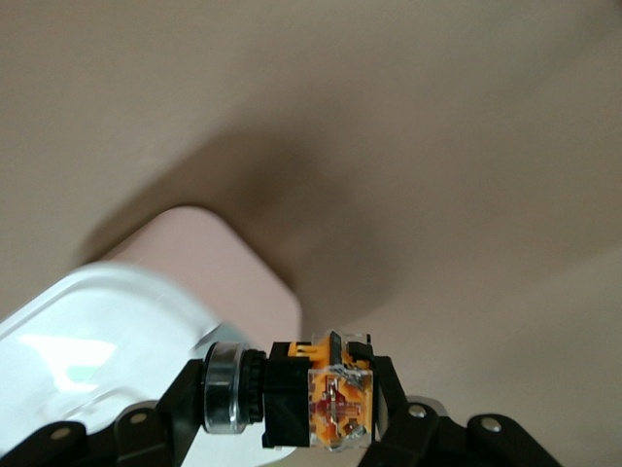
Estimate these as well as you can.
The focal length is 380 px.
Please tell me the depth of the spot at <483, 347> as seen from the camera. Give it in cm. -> 44.6 centimeters or so.
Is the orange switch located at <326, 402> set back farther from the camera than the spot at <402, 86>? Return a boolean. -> False
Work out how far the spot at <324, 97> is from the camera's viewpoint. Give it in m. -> 0.305 meters.
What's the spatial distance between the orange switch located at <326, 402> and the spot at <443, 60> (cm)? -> About 26.0 centimeters apart.
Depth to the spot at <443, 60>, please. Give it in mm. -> About 283 millimeters from the camera.
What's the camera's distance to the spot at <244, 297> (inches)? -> It's about 13.2 inches away.
